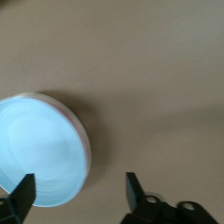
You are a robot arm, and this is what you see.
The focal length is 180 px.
The along-axis distance from the fingertips to the blue plate near [30, 155] works out to 5 in.
Relative to my fingers, the blue plate near [30, 155] is on my left.
